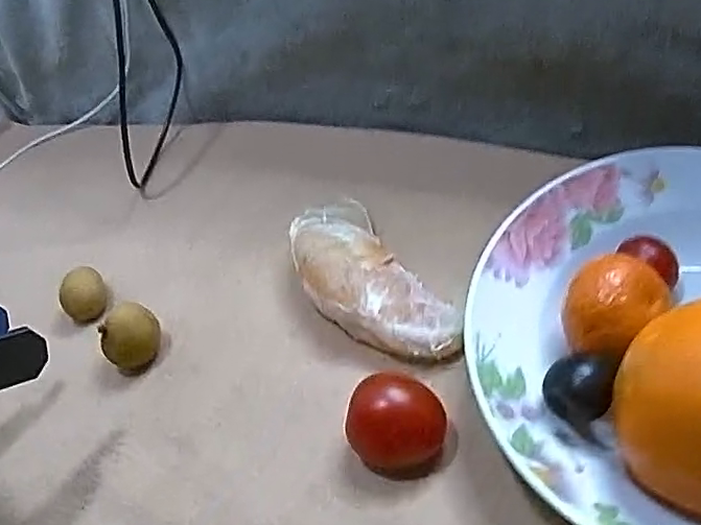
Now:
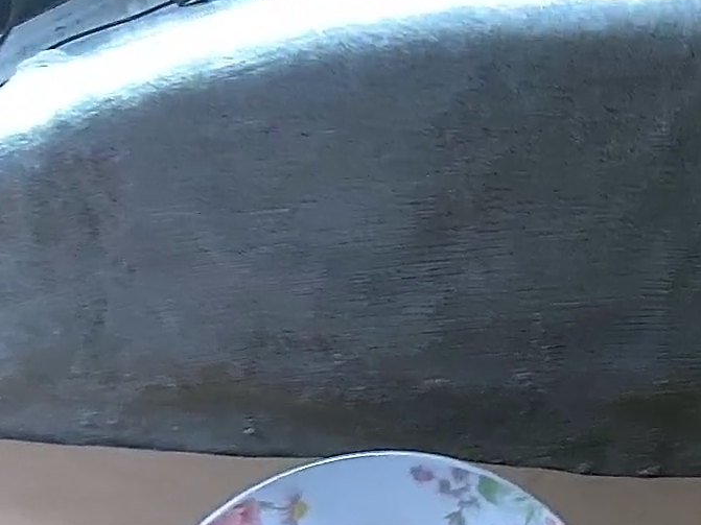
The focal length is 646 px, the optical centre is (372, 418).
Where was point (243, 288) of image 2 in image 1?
out of view
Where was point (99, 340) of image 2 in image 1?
[459, 2]
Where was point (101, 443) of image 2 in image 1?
[388, 126]
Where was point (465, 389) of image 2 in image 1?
out of view
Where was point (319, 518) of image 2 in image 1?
[673, 196]
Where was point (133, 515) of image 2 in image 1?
[437, 184]
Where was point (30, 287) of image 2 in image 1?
out of view
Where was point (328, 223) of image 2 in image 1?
out of view
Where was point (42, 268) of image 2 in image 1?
out of view
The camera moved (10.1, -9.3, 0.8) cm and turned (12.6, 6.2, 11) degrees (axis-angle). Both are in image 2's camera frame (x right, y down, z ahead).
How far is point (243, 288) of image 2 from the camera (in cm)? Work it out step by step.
Match in image 1: out of view, so can't triangulate
Depth ≈ 22.4 cm
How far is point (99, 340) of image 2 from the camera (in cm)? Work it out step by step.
Match in image 1: (459, 2)
Lens distortion: too large to triangulate
Depth ≈ 26.7 cm
